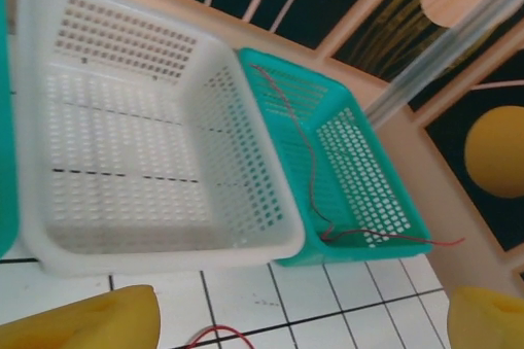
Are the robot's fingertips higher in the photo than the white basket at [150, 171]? No.
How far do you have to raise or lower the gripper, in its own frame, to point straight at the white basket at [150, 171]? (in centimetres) You'd move 16.1 centimetres down.
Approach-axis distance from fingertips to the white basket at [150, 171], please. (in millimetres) Estimated 363 millimetres.
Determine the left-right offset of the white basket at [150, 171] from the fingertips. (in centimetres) About 18.0 centimetres to the left, I think.
